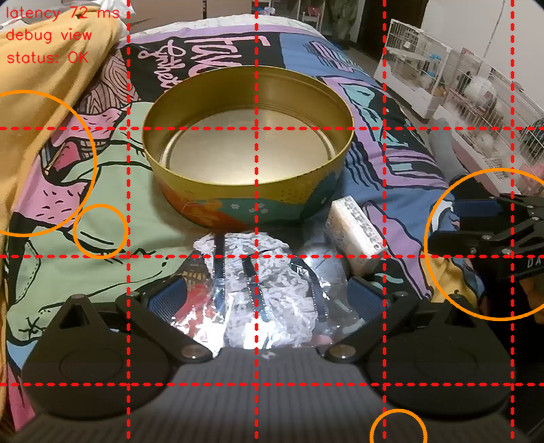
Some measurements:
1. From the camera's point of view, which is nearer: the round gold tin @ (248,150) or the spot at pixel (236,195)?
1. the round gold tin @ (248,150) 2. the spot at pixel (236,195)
2. the spot at pixel (236,195)
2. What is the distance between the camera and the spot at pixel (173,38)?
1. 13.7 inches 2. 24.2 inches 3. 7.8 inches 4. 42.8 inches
2. 24.2 inches
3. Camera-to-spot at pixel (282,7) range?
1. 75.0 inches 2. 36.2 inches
1. 75.0 inches
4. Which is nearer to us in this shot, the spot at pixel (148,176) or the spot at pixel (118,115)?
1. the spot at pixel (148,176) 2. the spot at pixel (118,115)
1. the spot at pixel (148,176)
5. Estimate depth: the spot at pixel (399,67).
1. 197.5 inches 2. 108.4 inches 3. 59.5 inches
3. 59.5 inches
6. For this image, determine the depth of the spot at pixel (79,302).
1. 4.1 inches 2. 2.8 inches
2. 2.8 inches
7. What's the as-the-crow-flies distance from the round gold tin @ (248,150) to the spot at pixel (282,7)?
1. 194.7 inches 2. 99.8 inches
2. 99.8 inches
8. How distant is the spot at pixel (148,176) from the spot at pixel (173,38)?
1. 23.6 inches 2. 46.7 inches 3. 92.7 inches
1. 23.6 inches
